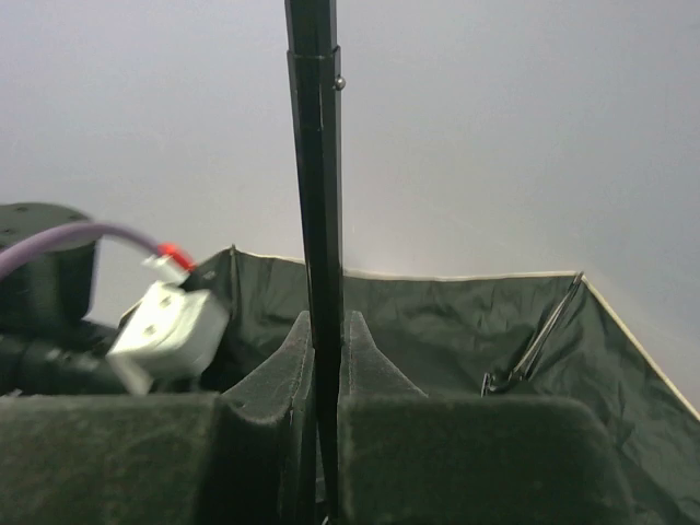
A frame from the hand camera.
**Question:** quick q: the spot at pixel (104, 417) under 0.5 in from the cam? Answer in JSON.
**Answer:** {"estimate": false}

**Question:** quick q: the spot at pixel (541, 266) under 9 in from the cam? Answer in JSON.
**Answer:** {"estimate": false}

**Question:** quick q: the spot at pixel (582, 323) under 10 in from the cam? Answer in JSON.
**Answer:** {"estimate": false}

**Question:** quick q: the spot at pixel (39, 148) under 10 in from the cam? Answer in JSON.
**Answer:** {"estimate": false}

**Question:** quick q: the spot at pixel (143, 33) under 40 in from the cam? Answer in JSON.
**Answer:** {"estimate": true}

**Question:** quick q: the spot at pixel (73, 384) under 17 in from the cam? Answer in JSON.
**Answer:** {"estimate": true}

